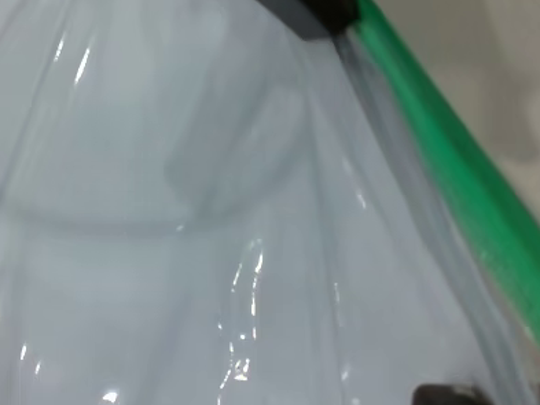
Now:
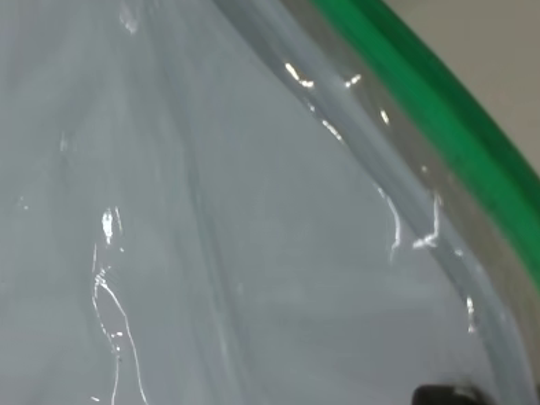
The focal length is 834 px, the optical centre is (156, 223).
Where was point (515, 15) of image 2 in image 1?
out of view
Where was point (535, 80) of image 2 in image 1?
out of view
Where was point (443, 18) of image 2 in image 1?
out of view
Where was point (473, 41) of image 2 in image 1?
out of view
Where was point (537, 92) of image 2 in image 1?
out of view
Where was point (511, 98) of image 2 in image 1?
out of view
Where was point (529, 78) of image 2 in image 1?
out of view
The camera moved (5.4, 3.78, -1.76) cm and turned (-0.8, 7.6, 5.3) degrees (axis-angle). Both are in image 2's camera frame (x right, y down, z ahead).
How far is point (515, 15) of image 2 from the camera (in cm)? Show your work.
In image 1: out of view, so can't triangulate
Estimated depth ≈ 20.9 cm
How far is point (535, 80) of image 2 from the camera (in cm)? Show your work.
In image 1: out of view, so can't triangulate
Estimated depth ≈ 20.4 cm
